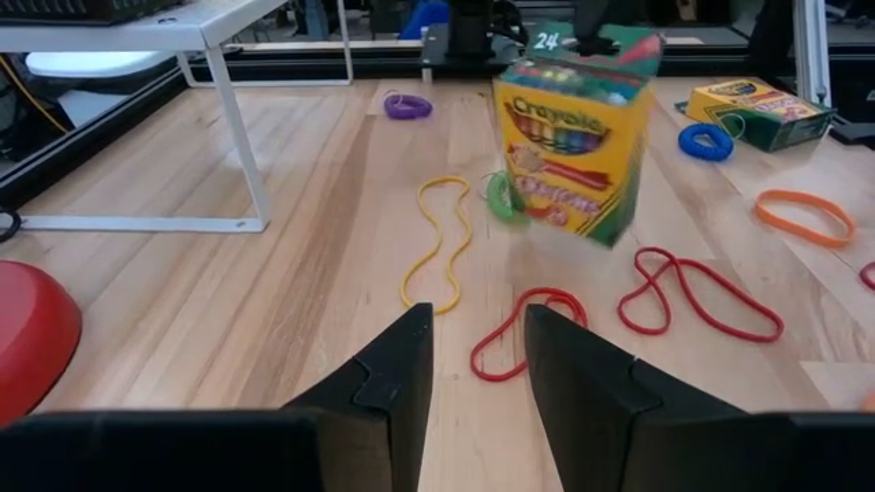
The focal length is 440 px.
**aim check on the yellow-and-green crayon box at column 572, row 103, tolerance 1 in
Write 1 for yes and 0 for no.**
0

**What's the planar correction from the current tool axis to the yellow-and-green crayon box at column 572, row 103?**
Move 5.2 cm right and 4.9 cm up.

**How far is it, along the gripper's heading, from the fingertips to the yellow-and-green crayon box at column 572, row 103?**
Around 12.5 cm forward.

